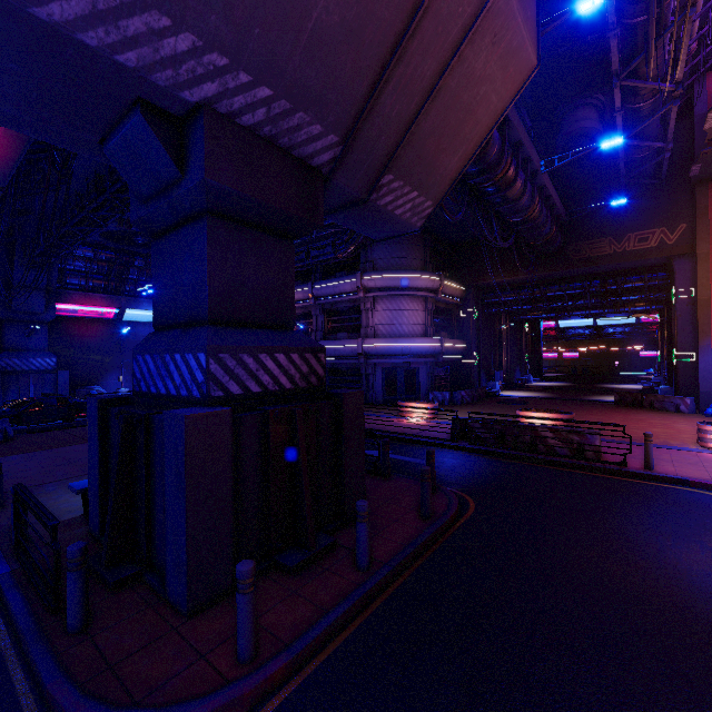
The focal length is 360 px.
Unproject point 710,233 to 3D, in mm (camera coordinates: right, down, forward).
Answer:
(19098, -6626, 19188)

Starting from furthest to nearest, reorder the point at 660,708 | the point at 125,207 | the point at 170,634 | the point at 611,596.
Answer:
1. the point at 125,207
2. the point at 611,596
3. the point at 170,634
4. the point at 660,708

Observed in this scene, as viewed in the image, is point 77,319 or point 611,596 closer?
point 611,596

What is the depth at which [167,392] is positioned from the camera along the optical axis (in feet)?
21.0

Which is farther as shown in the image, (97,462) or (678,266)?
(678,266)

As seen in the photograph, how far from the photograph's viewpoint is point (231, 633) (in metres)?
4.45

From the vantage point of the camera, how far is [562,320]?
5619 cm

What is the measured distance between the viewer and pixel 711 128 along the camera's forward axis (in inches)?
577

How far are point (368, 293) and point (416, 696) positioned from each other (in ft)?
74.7

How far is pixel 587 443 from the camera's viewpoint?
457 inches

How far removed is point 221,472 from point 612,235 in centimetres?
2791

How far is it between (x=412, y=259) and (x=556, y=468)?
700 inches

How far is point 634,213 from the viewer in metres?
22.8

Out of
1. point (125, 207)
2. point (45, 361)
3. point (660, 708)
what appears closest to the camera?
point (660, 708)

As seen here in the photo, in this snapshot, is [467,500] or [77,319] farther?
[77,319]

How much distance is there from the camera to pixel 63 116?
5.77 metres

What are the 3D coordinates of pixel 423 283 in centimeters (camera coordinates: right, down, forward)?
(467, -506, 2472)

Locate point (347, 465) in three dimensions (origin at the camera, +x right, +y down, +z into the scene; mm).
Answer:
(-173, 2277, 7398)

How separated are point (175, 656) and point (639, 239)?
29.3 metres

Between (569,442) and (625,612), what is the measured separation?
291 inches

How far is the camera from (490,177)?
14336 mm

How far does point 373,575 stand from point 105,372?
32426mm

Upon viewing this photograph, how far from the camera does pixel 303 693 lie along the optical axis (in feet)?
12.6
